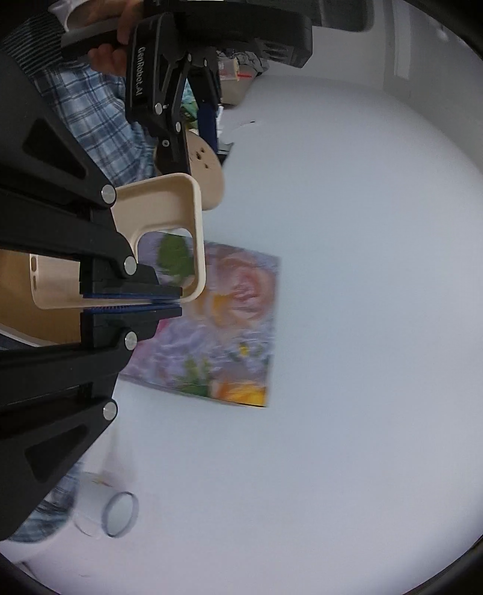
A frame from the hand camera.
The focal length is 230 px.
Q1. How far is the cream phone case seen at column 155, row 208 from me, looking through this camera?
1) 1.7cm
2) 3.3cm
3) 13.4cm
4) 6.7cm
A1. 3

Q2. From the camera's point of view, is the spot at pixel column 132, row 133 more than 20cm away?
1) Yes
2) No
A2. 1

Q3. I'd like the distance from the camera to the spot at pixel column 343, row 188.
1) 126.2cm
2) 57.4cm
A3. 2

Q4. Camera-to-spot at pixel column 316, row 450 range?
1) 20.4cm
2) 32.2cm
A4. 2

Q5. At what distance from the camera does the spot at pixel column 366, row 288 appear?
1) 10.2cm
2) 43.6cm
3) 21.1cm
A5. 2

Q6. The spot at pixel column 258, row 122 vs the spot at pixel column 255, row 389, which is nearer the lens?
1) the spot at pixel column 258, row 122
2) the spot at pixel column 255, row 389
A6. 2

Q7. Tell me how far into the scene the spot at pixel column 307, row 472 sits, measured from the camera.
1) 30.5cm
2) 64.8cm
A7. 1

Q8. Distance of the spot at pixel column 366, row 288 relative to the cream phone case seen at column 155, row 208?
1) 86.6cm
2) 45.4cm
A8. 2

